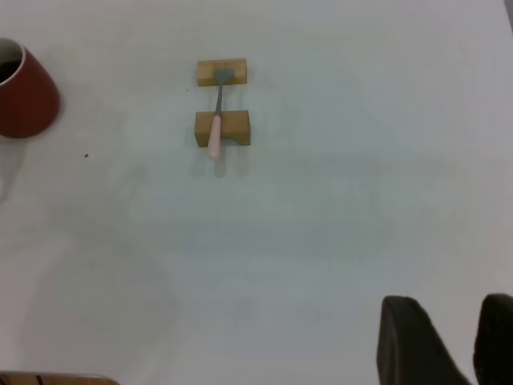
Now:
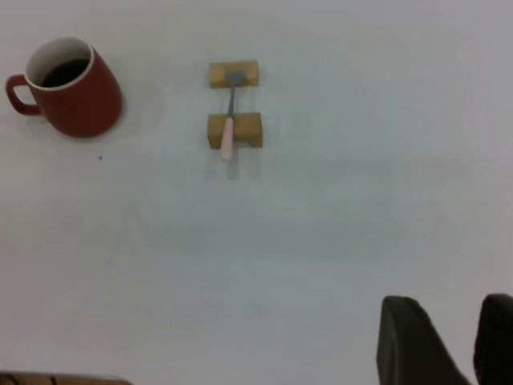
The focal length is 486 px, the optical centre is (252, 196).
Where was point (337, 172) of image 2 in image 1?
[324, 170]
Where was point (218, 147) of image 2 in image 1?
[205, 145]
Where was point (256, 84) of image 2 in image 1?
[245, 82]
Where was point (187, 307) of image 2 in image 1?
[173, 306]
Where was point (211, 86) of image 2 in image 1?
[198, 84]
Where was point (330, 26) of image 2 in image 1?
[318, 24]
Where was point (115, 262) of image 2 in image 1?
[100, 261]
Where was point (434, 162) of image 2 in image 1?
[421, 161]
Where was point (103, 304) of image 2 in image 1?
[88, 303]
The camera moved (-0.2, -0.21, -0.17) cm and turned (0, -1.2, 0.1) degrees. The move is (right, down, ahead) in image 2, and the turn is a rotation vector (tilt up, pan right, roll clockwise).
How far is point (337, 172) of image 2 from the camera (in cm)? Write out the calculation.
Same point in image 1: (324, 170)
Lens distortion: small
Corrected for the turn = (324, 170) rotated by (0, 1.2, -0.1) degrees = (334, 170)
Parallax in x = 334 - 337 = -3 px, too small to triangulate
Depth by eye ≈ 56.0 cm
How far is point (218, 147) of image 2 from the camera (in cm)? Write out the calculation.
Same point in image 1: (205, 145)
Lens distortion: small
Corrected for the turn = (205, 145) rotated by (0, 1.2, -0.1) degrees = (215, 145)
Parallax in x = 215 - 218 = -3 px, too small to triangulate
Depth by eye ≈ 58.2 cm
